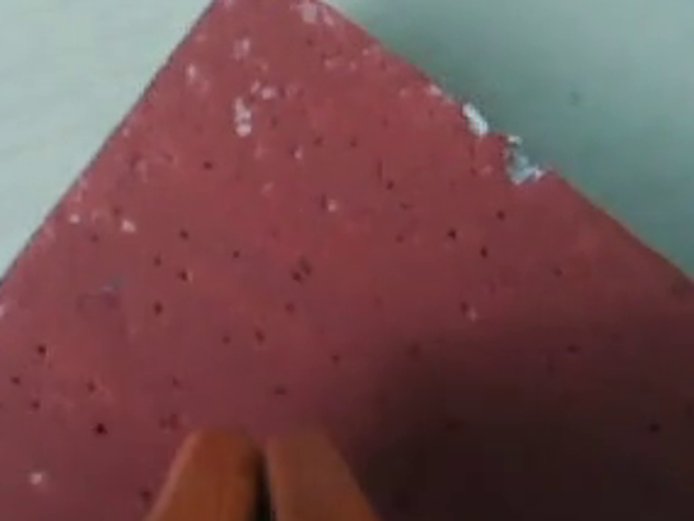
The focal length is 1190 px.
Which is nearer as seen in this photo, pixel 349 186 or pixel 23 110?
pixel 349 186

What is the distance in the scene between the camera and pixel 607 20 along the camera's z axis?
21.4cm

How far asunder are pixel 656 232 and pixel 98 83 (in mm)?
99

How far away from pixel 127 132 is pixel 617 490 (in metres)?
0.08

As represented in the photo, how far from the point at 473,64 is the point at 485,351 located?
0.240 ft

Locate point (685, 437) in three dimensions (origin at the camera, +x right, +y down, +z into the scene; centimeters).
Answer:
(4.2, 2.2, 15.6)

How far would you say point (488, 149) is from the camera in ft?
0.51

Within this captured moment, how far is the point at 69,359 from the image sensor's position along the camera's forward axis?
147mm

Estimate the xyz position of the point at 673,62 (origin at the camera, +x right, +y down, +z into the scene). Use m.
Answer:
(0.057, -0.035, 0.215)

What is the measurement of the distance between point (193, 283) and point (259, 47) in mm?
32

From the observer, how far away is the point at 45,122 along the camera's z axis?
0.657ft

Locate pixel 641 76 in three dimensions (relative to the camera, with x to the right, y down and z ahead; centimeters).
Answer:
(5.1, -3.2, 21.4)

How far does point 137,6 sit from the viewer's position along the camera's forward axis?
0.670 ft

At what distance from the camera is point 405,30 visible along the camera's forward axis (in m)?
0.21

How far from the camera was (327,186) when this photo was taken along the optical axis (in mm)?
153

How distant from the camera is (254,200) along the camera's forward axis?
0.15 meters

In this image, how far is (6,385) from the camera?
14.6cm

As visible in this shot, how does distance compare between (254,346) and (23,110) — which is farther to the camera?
(23,110)

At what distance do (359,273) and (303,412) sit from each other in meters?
0.02

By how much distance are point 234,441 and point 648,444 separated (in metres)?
0.07
